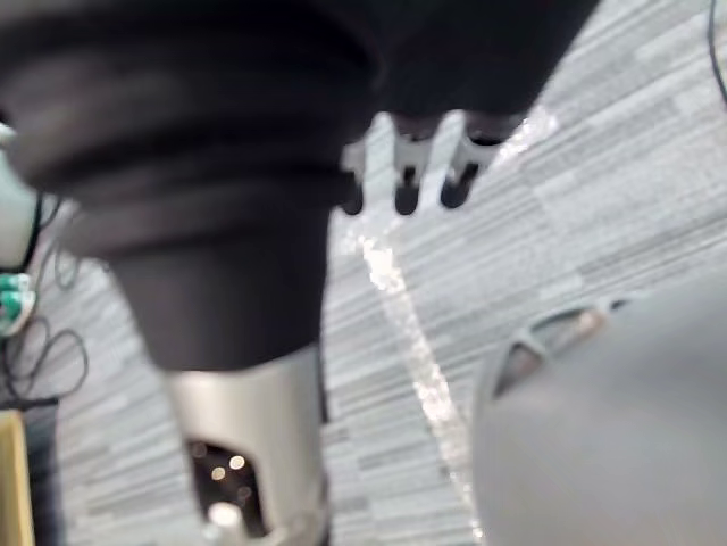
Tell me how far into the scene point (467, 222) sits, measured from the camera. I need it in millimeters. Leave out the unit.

656

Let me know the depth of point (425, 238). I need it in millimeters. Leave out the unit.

693

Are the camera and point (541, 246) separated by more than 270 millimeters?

yes

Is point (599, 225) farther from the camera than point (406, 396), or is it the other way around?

point (406, 396)

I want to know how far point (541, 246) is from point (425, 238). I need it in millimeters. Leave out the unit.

208

